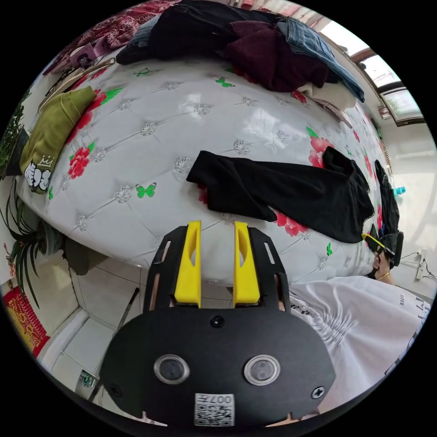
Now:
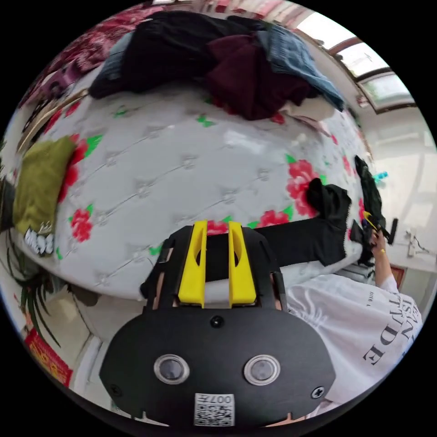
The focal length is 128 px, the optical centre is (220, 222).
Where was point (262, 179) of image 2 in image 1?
[281, 141]
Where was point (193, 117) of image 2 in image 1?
[212, 78]
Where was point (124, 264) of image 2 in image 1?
[106, 204]
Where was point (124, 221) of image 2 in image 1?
[121, 157]
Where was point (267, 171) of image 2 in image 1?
[287, 135]
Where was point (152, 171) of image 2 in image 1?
[162, 114]
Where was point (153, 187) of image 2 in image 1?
[160, 126]
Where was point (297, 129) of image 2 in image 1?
[319, 112]
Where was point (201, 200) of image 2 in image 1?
[209, 144]
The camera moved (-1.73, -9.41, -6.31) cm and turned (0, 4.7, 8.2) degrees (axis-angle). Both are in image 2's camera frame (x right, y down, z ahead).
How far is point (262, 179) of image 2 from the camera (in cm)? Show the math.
Match in image 1: (281, 141)
Lens distortion: too large to triangulate
Estimated depth ≈ 31.6 cm
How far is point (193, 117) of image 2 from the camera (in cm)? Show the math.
Match in image 1: (212, 78)
Lens distortion: too large to triangulate
Estimated depth ≈ 26.3 cm
